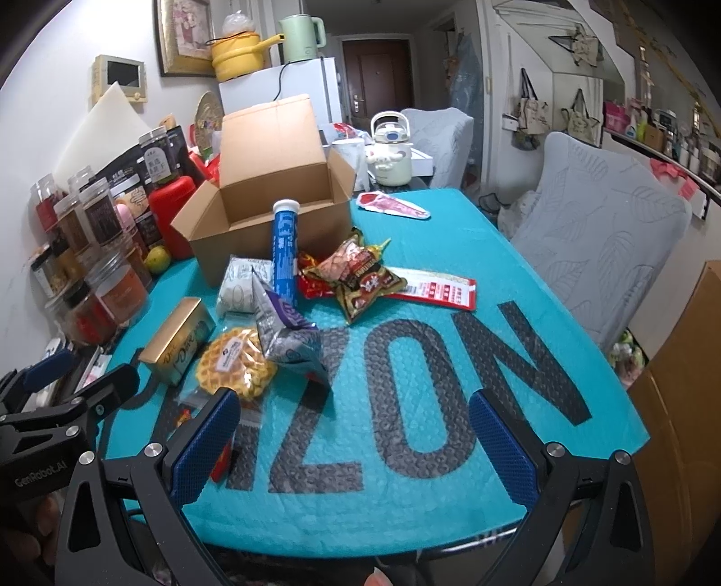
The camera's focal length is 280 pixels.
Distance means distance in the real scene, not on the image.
Prompt: Measure pixel (556, 280) to pixel (412, 498), straight line.
Response: It's about 0.58 metres.

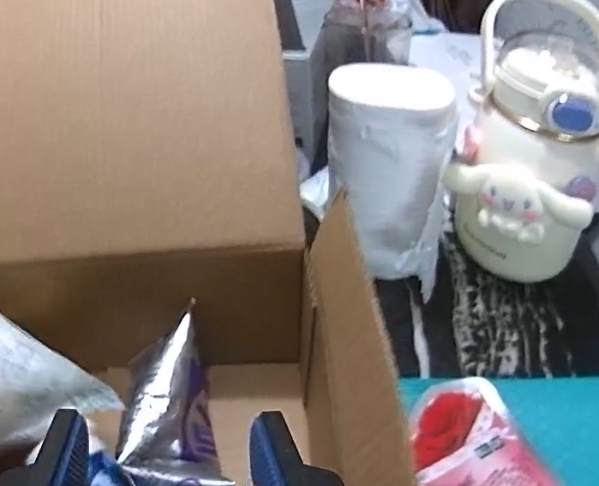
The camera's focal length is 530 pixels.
Prompt: Measure pixel (434, 430) to pixel (167, 143), straight line.
Response: It's about 0.19 metres.

